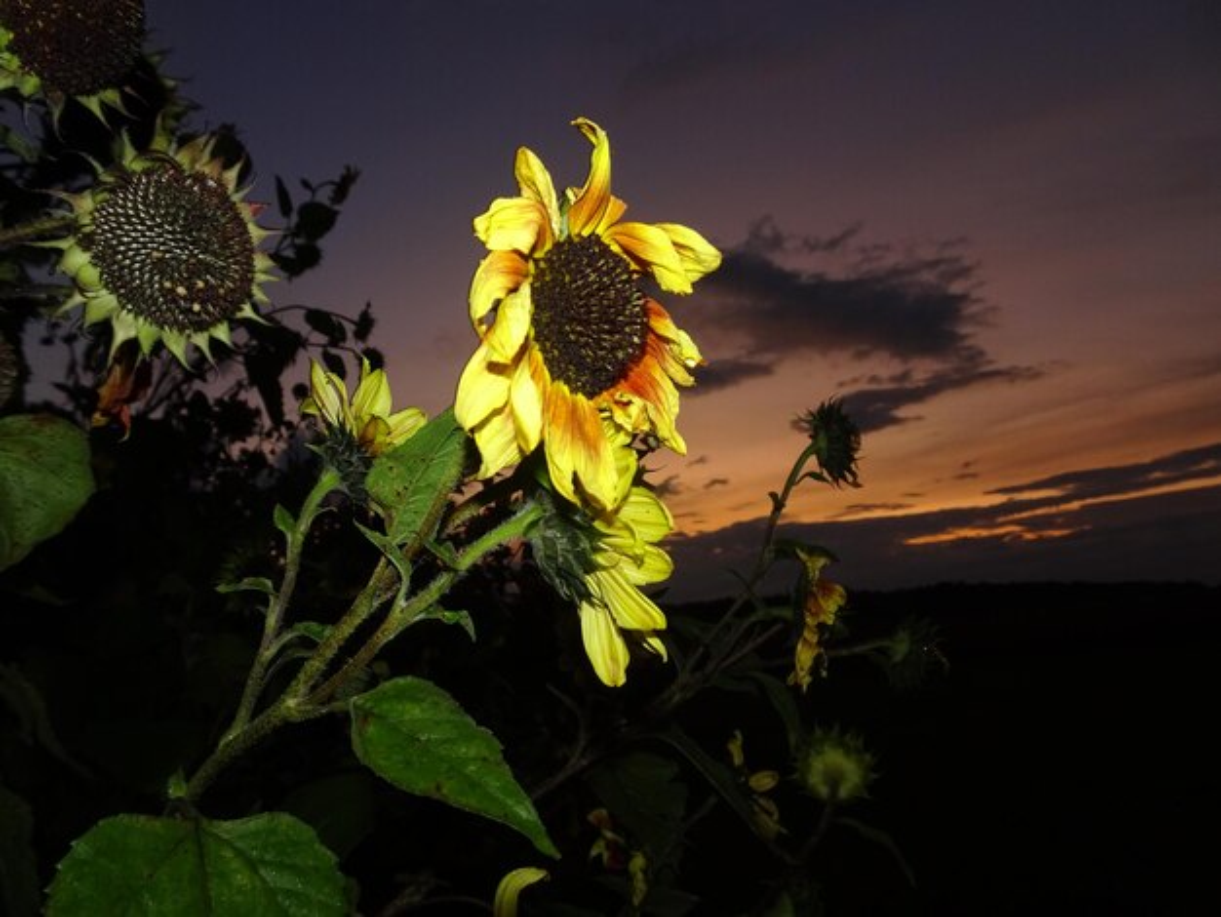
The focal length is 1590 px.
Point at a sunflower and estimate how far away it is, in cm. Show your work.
Location: (576, 326)
Endpoints: (564, 494), (591, 123)
Size in pixels = √((591 − 564)² + (494 − 123)²) = 372 px
Real size ≈ 14.3 cm
Distance = focal length × real size ÷ size in pixels = 1590 × 14.3 ÷ 372 = 61.1 cm
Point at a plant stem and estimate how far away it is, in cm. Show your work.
Location: (281, 601)
Endpoints: (229, 740), (326, 467)
Size in pixels = √((326 − 229)² + (740 − 467)²) = 290 px
Real size ≈ 10.5 cm
Distance = focal length × real size ÷ size in pixels = 1590 × 10.5 ÷ 290 = 57.6 cm
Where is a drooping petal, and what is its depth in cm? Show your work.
Location: (578, 447)
Endpoints: (554, 381), (599, 508)
Size in pixels = √((599 − 554)² + (508 − 381)²) = 135 px
Real size ≈ 5.0 cm
Distance = focal length × real size ÷ size in pixels = 1590 × 5.0 ÷ 135 = 58.9 cm
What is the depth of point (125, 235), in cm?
68.0
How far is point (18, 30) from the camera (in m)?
0.666
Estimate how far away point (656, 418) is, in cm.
65.4
